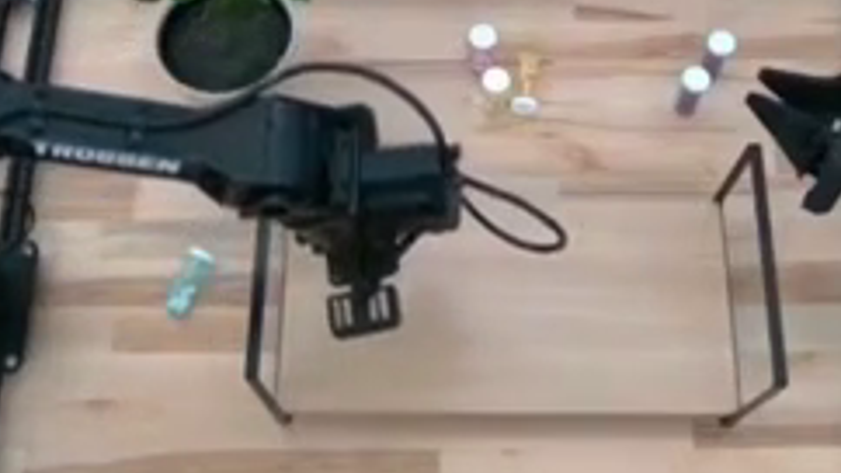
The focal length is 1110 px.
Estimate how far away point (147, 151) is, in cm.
69.0
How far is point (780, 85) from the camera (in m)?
0.956
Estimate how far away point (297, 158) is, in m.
0.717
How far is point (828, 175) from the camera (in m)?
0.843
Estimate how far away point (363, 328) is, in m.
0.857
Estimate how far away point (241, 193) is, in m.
0.723
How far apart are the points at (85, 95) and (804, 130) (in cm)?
55.7
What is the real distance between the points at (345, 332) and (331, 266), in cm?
6.8
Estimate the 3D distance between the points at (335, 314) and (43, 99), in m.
0.295
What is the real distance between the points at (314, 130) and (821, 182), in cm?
39.4
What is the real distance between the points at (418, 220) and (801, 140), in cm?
33.9
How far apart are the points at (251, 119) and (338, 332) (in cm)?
22.0
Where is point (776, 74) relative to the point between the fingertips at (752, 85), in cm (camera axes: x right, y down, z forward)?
2.4, -0.9, 1.0
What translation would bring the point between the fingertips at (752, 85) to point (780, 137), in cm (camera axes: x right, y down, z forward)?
1.4, 4.4, -3.2
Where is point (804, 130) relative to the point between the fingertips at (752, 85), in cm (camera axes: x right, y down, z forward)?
3.0, 3.8, -4.4
